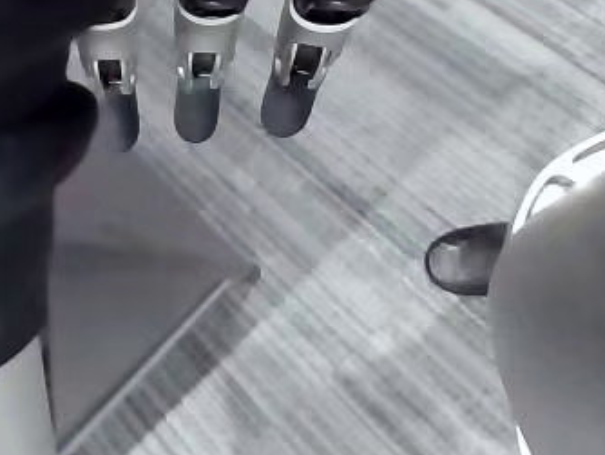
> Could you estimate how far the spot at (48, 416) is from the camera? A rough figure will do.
Approximately 0.08 m
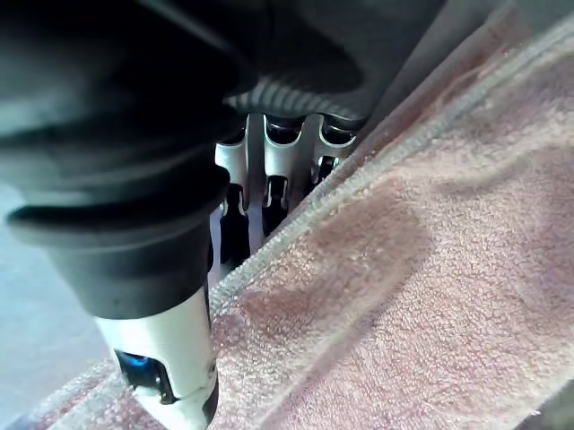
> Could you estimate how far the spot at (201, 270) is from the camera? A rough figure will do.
Approximately 0.07 m
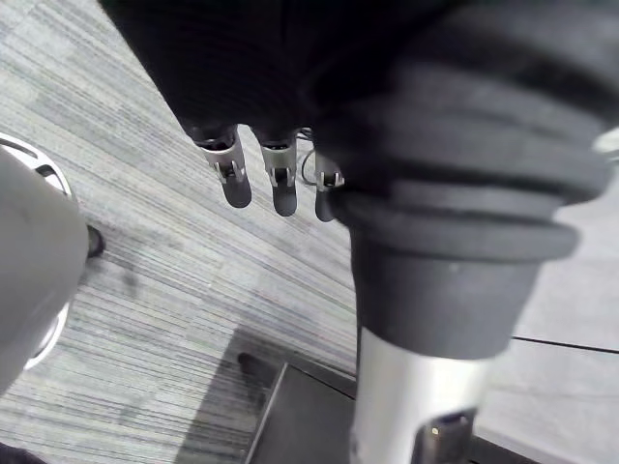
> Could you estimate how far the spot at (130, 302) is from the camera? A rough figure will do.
Approximately 0.52 m
